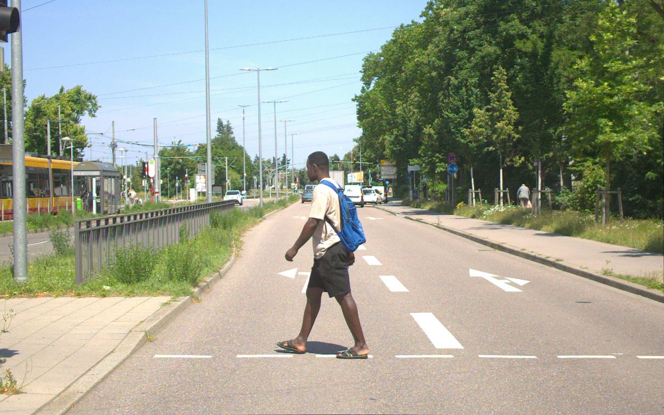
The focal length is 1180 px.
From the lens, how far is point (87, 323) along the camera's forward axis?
39.6 ft

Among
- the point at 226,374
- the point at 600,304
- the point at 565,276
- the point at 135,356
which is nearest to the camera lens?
the point at 226,374

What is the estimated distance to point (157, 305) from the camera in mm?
13932

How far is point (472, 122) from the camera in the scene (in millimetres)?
59449

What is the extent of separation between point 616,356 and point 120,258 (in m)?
7.67

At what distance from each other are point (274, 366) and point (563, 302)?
21.6 feet

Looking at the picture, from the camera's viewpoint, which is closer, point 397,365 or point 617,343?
point 397,365

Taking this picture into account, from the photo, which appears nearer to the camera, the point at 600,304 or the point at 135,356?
the point at 135,356

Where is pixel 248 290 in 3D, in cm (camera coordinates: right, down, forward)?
(-118, 126, 1718)

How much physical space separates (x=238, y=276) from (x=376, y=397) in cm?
1167

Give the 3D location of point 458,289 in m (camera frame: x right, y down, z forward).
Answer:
(1.88, 1.26, 17.32)

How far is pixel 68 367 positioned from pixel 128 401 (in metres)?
1.41

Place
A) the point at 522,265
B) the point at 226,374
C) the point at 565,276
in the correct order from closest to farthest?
1. the point at 226,374
2. the point at 565,276
3. the point at 522,265

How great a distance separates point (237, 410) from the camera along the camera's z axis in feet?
26.1

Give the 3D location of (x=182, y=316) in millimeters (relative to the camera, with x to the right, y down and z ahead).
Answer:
(-1651, 1260, 13275)

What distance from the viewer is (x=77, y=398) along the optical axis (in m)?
8.25

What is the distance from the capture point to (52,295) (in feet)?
49.6

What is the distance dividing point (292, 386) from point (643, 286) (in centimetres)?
942

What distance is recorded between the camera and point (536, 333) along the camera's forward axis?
12.3m

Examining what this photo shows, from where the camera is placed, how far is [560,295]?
1649 cm

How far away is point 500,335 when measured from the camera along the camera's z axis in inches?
471

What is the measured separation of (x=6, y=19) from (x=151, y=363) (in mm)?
3266
